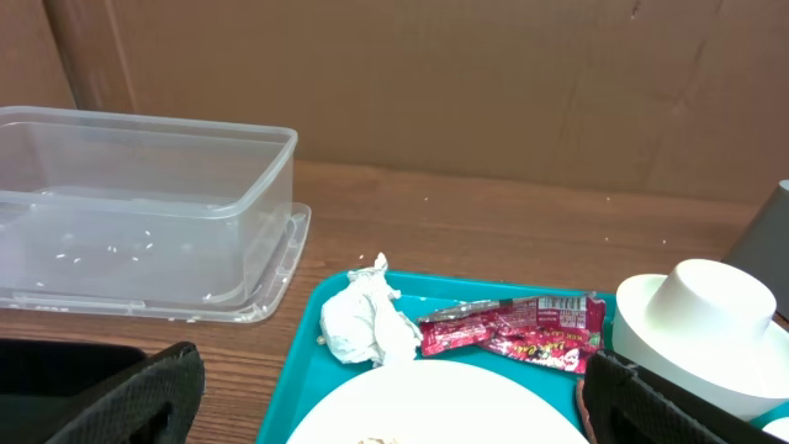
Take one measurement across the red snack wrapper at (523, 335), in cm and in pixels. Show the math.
True span ~ 13.2 cm
Edge pixels: (423, 341), (600, 332)
Apparent span = sqrt((600 - 423)**2 + (341 - 332)**2) = 177 px
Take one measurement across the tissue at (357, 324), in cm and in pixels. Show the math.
True span ~ 5.4 cm
Edge pixels: (326, 339), (394, 307)
Apparent span = sqrt((394 - 326)**2 + (339 - 307)**2) = 75 px
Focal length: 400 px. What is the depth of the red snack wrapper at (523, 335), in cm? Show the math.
Distance from the camera = focal length * true span / apparent span = 400 * 13.2 / 177 = 29.8 cm
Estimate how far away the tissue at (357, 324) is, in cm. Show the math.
Distance from the camera = focal length * true span / apparent span = 400 * 5.4 / 75 = 28.8 cm
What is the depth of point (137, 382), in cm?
7.2
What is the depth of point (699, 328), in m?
0.25
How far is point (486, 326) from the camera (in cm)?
30.8
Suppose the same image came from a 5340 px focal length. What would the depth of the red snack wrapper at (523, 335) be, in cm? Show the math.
Distance from the camera = focal length * true span / apparent span = 5340 * 13.2 / 177 = 398.2 cm
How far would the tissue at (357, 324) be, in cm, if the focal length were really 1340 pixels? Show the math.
Distance from the camera = focal length * true span / apparent span = 1340 * 5.4 / 75 = 96.5 cm
